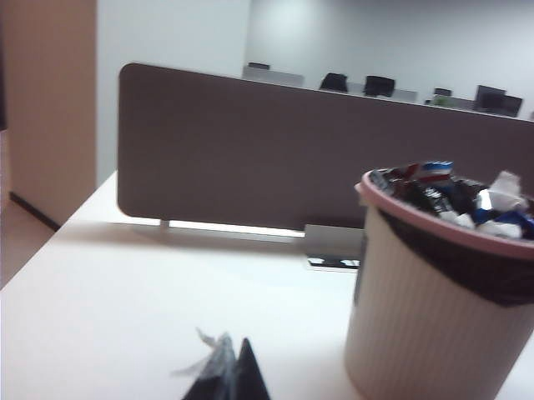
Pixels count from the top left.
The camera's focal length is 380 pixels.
Where does the trash can sit, left or right, with respect to the gripper?
Right
How far ahead, along the approach direction, is the trash can from the gripper fingers? Roughly is fine.
22 centimetres
